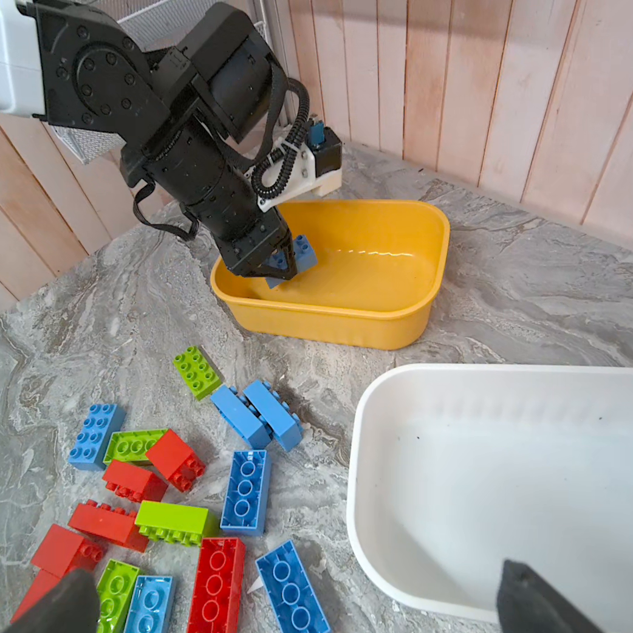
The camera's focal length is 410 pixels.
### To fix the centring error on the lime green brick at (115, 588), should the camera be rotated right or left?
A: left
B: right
A

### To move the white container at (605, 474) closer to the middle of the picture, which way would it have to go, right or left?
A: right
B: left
B

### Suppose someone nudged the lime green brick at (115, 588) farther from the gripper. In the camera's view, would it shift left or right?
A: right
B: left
B

